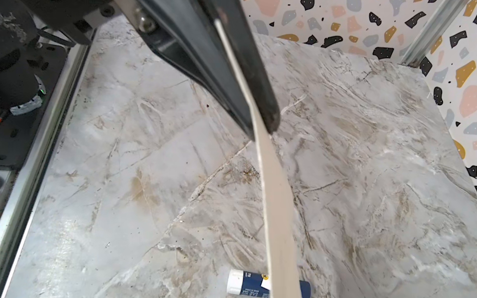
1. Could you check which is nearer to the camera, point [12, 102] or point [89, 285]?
Of point [12, 102] and point [89, 285], the shallower in depth is point [89, 285].
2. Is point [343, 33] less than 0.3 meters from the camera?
No
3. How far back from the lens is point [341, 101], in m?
From the viewpoint of this photo, point [341, 101] is 0.545 meters away.
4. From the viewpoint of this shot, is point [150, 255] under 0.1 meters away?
No
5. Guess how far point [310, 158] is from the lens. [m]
In camera coordinates, point [310, 158] has a depth of 0.451 meters.
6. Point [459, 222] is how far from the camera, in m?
The camera is separated from point [459, 222] by 0.428 meters.
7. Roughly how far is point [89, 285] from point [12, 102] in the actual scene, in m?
Measured in 3D, the distance from point [89, 285] to point [12, 102] is 0.233 meters.
